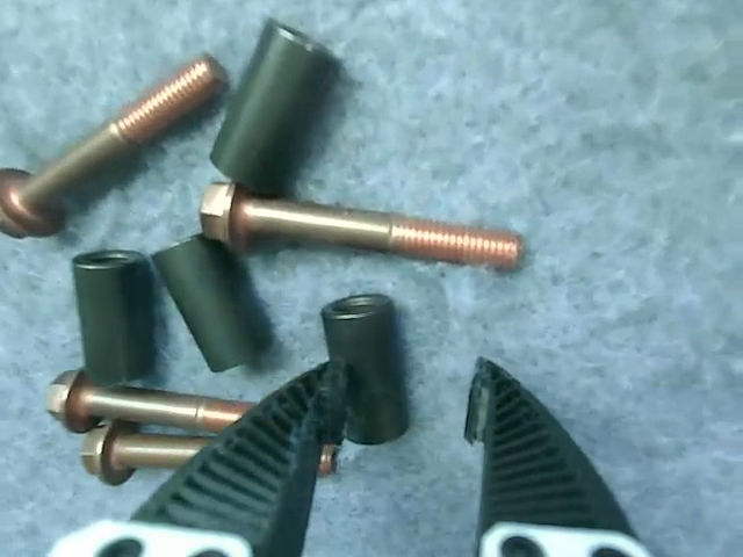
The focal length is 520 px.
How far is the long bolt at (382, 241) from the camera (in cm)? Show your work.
Physical span ~ 7.4 cm
Opposite edges: (201, 211), (517, 264)
Span in the image = sqrt((517 - 201)**2 + (264 - 211)**2) = 320 px
Distance from the camera = focal length * physical span / span in the image = 520 * 7.4 / 320 = 12.0 cm
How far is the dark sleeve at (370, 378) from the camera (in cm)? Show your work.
Physical span ~ 3.7 cm
Opposite edges: (355, 294), (382, 442)
Span in the image = sqrt((382 - 355)**2 + (442 - 294)**2) = 150 px
Distance from the camera = focal length * physical span / span in the image = 520 * 3.7 / 150 = 12.8 cm
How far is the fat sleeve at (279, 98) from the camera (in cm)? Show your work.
Physical span ~ 3.4 cm
Opposite edges: (242, 183), (307, 37)
Span in the image = sqrt((307 - 242)**2 + (183 - 37)**2) = 160 px
Distance from the camera = focal length * physical span / span in the image = 520 * 3.4 / 160 = 11.1 cm
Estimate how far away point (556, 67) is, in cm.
11.0
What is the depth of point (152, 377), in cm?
15.9
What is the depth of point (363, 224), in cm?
12.1
